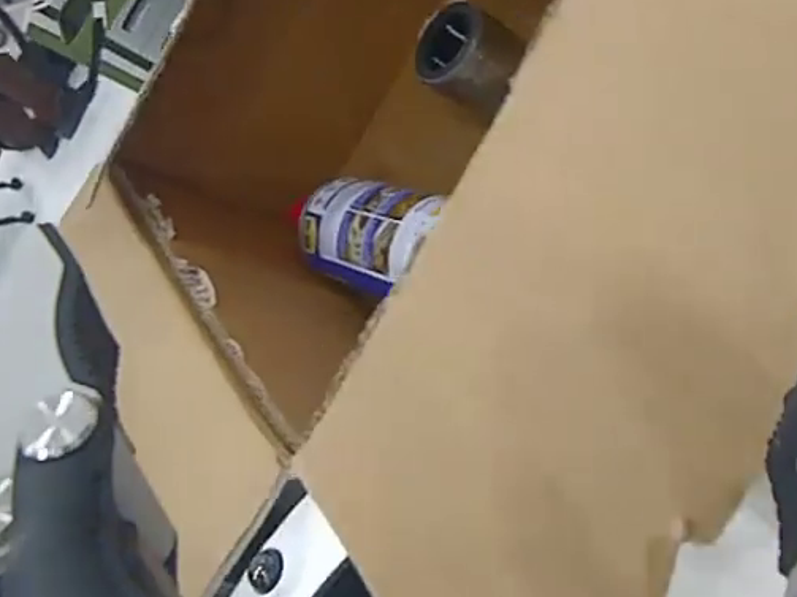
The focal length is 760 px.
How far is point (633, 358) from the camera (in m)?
0.175
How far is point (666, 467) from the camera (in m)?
0.160
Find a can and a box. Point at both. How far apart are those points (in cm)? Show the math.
Can: at (376, 231), depth: about 40.8 cm
Box: at (266, 21), depth: about 49.4 cm
Gap across the image: about 15.8 cm
Depth gap = 49.4 - 40.8 = 8.6 cm
Straight-line distance = sqrt(gap across the image^2 + depth gap^2) = sqrt(15.8^2 + 8.6^2) = 18.0 cm
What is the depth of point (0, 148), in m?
3.098
